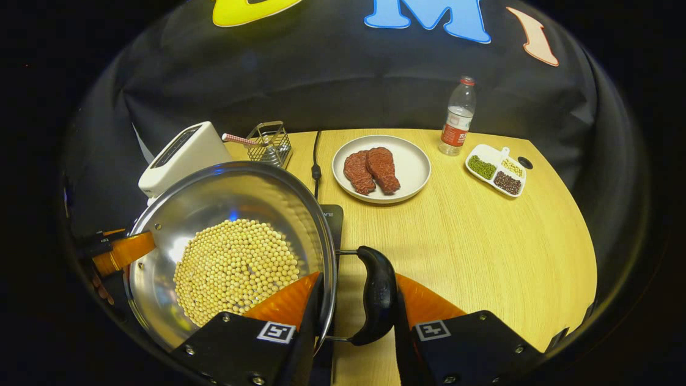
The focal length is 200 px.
**Question:** distance from camera to the surface at 464,257 in centimetres? Number only.
**Answer:** 26.4

**Question:** Is the distance from the camera to the divided dish seen at 496,170 greater than the distance to the pot seen at 228,215?
**Answer:** yep

**Question:** Now determine: the surface at 484,233 or the surface at 310,304, which is farther from the camera?
**Answer:** surface at 484,233

